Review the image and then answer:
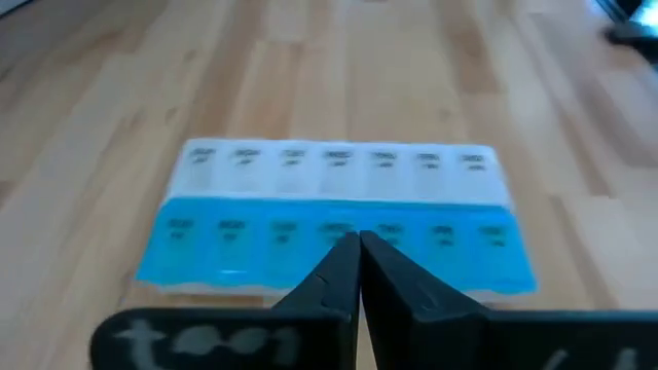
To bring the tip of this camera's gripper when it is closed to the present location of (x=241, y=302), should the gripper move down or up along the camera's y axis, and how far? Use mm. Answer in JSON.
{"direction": "down", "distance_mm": 42}

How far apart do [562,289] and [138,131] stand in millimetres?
303

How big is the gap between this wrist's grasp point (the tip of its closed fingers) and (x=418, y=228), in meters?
0.067

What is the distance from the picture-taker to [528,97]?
28.1cm

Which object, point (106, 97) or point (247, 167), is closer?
point (247, 167)

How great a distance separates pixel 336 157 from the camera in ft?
0.638

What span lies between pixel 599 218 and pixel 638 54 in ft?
0.726

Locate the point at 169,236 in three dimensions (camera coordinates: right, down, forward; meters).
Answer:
(-0.080, 0.024, 0.164)

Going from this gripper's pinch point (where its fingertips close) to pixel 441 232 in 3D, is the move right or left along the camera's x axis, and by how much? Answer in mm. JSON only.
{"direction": "right", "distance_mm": 45}

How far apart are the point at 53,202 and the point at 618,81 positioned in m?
0.457

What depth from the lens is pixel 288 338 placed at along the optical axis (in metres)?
0.035

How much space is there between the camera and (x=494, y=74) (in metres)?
0.300

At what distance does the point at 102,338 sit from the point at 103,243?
19.9 centimetres

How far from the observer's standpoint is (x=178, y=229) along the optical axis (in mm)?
167

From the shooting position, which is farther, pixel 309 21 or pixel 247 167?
pixel 309 21

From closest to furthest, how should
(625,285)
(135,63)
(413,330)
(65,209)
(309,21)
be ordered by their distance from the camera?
(413,330)
(625,285)
(65,209)
(135,63)
(309,21)

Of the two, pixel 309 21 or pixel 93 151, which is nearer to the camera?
pixel 93 151

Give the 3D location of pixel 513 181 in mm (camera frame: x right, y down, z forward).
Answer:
(126, -5, 228)

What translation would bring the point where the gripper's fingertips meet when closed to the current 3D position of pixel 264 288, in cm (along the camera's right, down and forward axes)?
(-4.1, 2.7, 4.3)

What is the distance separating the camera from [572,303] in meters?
0.180

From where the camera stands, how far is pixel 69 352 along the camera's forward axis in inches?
6.43

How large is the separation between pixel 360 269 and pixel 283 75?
0.825 feet

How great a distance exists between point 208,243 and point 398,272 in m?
0.116

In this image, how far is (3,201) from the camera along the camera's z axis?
21.4 centimetres

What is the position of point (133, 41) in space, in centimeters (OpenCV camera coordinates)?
(-19.5, -14.5, 32.5)

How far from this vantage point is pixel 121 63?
0.994 ft

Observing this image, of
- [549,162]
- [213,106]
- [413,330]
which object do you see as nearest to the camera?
[413,330]
